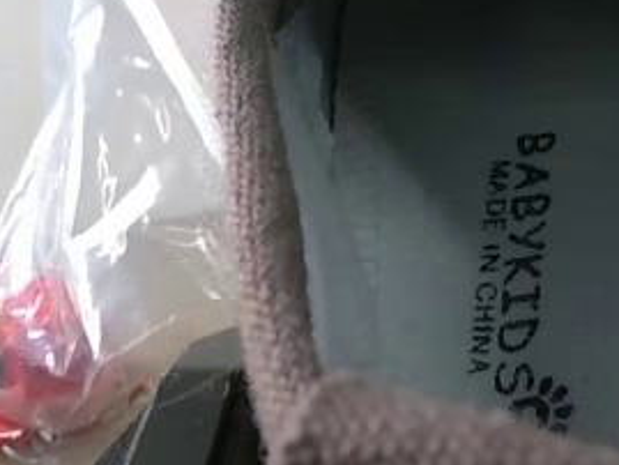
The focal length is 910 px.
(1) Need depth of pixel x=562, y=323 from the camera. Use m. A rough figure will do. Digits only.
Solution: 0.11
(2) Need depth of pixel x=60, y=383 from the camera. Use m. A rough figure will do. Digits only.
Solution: 0.38
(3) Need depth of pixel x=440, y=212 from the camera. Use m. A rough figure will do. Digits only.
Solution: 0.11
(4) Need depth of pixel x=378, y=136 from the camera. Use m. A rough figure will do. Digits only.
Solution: 0.11
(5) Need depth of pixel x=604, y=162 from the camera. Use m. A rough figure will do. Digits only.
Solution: 0.11
